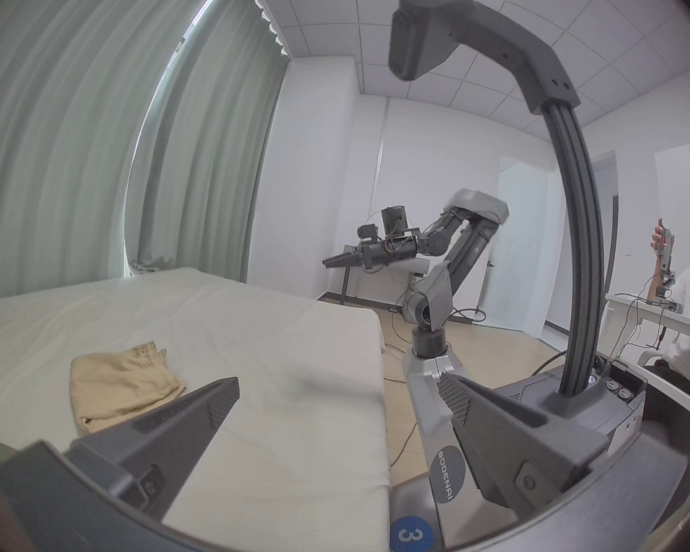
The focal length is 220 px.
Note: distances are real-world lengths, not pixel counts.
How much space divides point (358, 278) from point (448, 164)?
1.979m

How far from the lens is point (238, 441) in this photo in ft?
1.015

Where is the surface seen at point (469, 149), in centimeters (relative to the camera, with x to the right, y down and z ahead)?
(174.3, -173.6, 250.8)

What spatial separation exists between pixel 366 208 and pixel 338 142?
36.04 inches

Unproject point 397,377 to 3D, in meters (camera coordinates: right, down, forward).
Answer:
(0.382, 0.732, 1.474)

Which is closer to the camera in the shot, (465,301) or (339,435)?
(339,435)

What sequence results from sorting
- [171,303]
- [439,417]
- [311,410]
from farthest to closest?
[171,303] > [311,410] > [439,417]

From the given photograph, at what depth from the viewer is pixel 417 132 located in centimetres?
256.8

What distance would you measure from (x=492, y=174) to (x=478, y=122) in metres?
0.811

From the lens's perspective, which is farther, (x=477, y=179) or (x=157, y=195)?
(x=477, y=179)

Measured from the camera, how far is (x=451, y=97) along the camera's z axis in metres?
2.205

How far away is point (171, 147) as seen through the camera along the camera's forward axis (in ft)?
3.273

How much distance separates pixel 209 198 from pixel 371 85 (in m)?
2.596

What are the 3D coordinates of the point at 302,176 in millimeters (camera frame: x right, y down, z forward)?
(-440, -1040, 2110)

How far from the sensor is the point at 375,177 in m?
2.695

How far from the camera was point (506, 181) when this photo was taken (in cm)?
261.0

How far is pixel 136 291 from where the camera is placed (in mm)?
785

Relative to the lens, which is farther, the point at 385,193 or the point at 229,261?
the point at 385,193

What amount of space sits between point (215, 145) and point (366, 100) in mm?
2313

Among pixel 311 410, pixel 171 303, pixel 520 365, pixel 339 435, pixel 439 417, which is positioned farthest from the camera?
pixel 520 365

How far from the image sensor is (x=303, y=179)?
2.115 meters

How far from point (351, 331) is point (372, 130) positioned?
281.9 cm

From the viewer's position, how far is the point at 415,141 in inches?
101.90
